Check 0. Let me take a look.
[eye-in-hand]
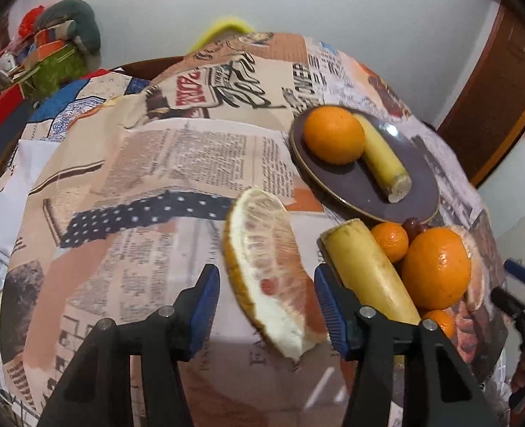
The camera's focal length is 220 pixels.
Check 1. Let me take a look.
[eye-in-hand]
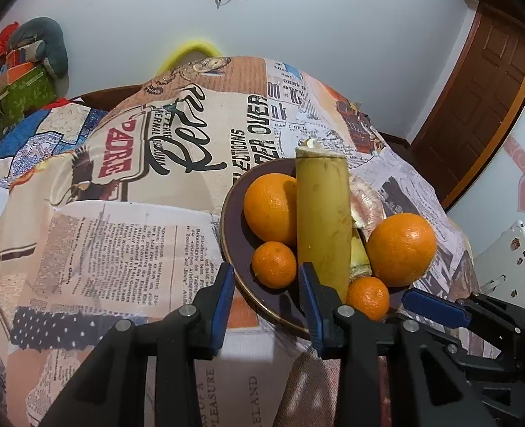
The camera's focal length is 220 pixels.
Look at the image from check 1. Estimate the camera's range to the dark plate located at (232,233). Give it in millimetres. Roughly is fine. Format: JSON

{"value_mm": 172}

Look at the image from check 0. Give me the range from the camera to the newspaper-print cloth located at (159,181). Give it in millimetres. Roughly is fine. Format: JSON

{"value_mm": 162}

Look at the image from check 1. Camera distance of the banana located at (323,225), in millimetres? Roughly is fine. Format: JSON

{"value_mm": 123}

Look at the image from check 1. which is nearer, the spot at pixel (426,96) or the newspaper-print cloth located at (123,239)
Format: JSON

{"value": "newspaper-print cloth located at (123,239)"}

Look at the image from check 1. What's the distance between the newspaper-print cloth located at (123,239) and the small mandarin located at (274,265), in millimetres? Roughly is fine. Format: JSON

{"value_mm": 115}

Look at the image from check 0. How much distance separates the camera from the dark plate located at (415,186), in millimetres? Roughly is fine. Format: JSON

{"value_mm": 219}

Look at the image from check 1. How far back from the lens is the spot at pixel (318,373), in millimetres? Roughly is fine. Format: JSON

{"value_mm": 122}

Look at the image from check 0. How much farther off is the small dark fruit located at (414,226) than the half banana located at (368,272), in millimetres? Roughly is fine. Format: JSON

{"value_mm": 35}

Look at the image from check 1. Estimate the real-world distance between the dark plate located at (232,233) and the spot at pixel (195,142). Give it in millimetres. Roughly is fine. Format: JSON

{"value_mm": 180}

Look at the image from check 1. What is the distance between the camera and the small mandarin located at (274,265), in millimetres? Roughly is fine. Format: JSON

{"value_mm": 140}

